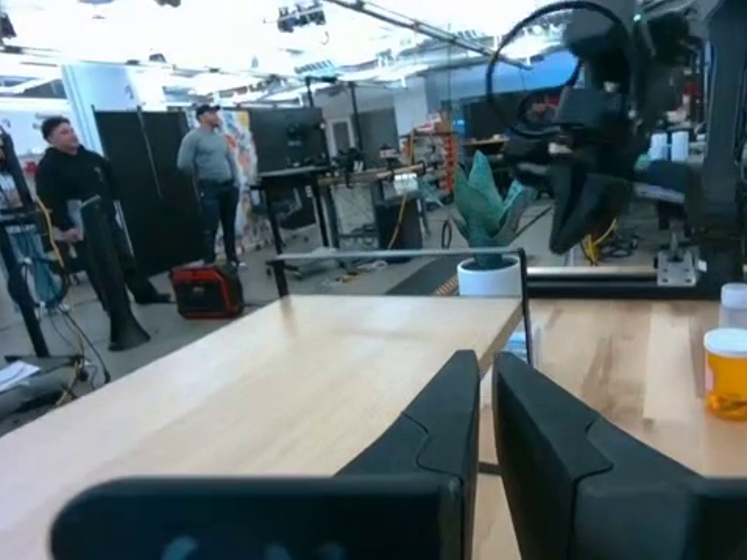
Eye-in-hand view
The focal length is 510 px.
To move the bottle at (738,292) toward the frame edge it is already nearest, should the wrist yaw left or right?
Left
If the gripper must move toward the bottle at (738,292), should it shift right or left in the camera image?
Right
